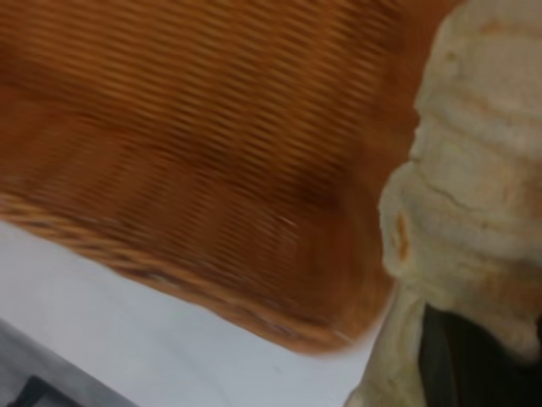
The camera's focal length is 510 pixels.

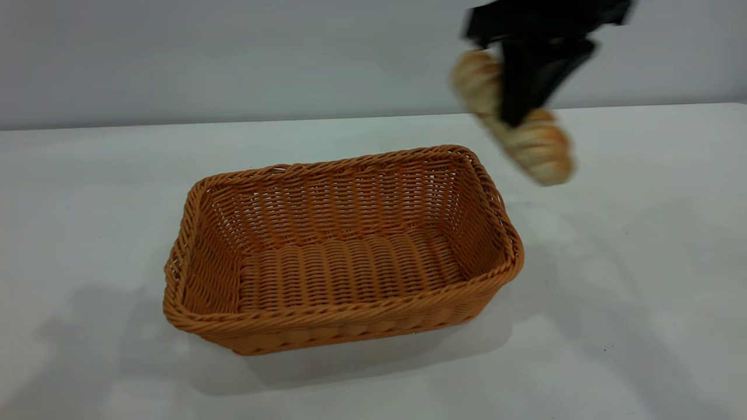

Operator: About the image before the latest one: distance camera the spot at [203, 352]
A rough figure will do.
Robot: 35 centimetres
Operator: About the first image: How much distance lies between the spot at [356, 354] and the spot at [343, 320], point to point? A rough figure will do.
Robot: 11 centimetres
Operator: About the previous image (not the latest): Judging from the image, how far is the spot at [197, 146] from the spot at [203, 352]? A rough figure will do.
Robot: 14 centimetres
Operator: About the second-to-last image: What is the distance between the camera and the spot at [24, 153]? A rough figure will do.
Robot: 27 centimetres
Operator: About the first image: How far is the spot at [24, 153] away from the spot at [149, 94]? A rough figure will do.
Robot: 8 centimetres
